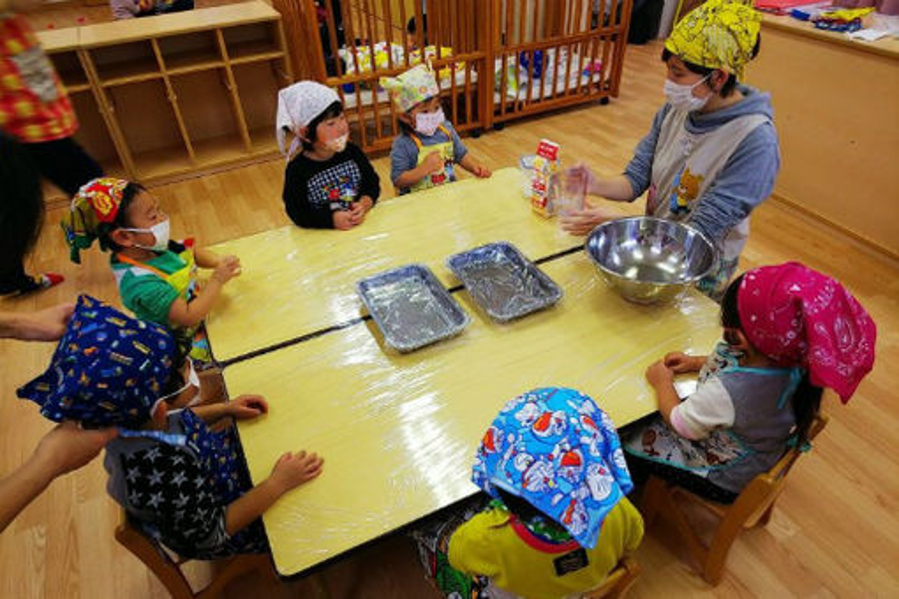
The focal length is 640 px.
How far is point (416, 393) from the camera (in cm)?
132.2
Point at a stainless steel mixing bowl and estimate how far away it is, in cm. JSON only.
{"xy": [649, 258], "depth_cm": 165.7}
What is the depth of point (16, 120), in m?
1.058
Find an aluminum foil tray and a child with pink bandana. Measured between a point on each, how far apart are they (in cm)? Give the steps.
Aluminum foil tray: at (505, 281), depth: about 162.1 cm
Child with pink bandana: at (755, 381), depth: about 119.9 cm
Offset across the image: about 47.4 cm
Depth offset = 162.1 - 119.9 = 42.2 cm
Straight-line distance = sqrt(offset across the image^2 + depth offset^2) = sqrt(47.4^2 + 42.2^2) = 63.5 cm
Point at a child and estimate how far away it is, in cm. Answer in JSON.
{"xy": [163, 434], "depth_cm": 113.0}
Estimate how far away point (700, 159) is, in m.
1.644
